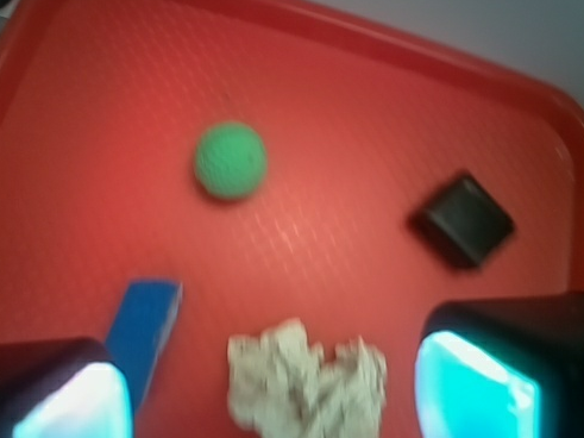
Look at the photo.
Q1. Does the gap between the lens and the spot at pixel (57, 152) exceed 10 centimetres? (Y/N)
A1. Y

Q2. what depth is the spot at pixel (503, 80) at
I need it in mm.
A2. 267 millimetres

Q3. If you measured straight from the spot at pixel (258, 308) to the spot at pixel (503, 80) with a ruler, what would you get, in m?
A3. 0.226 metres

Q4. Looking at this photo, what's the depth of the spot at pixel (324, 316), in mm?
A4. 234 millimetres

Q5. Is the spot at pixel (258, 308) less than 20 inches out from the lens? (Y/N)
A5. Y

